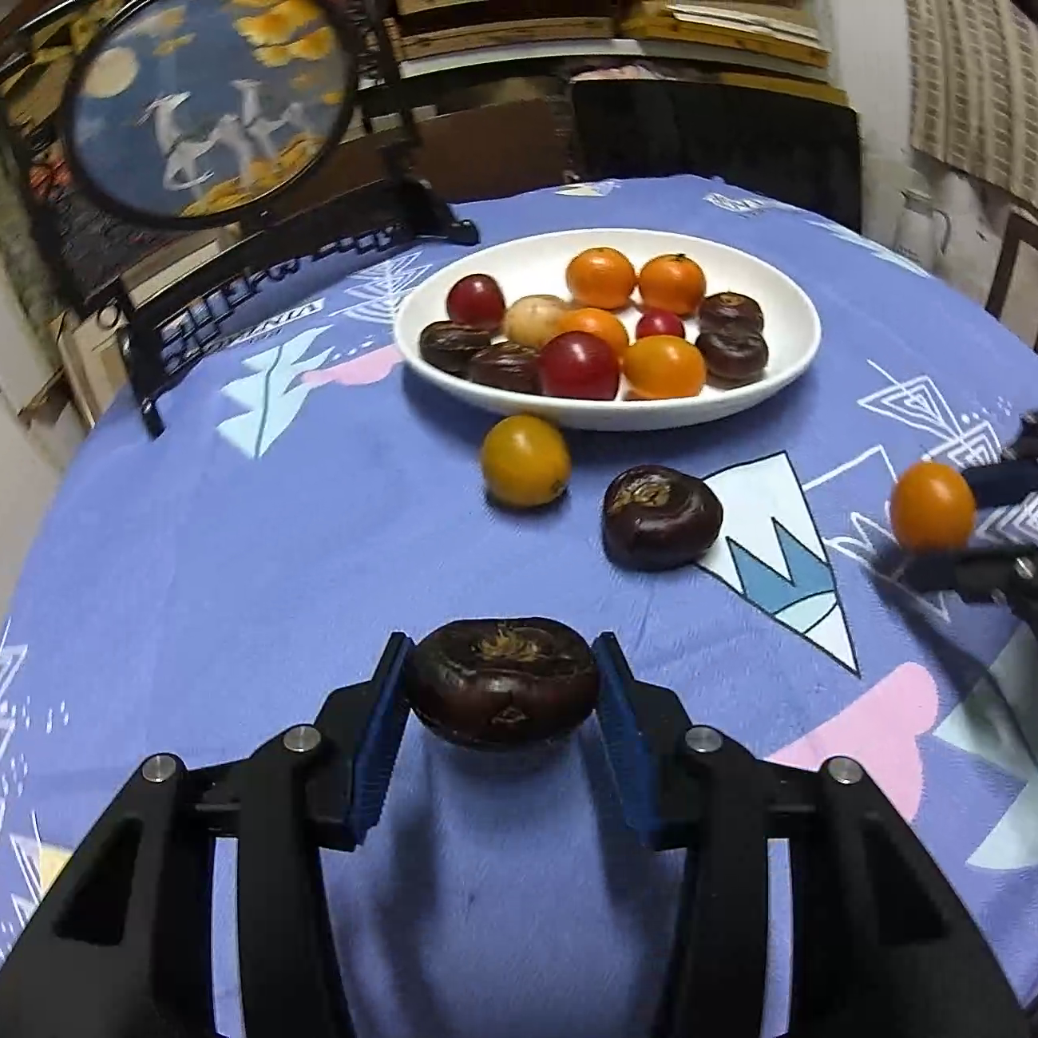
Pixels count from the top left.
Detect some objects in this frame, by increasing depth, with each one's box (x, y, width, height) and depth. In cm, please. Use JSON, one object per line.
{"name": "red grape", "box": [539, 331, 81, 69], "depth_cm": 20.0}
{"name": "orange tangerine", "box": [555, 307, 75, 55], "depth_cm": 22.7}
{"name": "red grape", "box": [635, 307, 50, 32], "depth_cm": 23.4}
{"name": "red grape", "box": [446, 274, 60, 57], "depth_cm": 27.2}
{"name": "orange tangerine", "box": [566, 247, 71, 63], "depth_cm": 27.5}
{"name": "white oval plate", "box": [394, 228, 427, 202], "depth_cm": 34.5}
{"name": "brown wooden chair", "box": [275, 98, 292, 117], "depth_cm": 94.1}

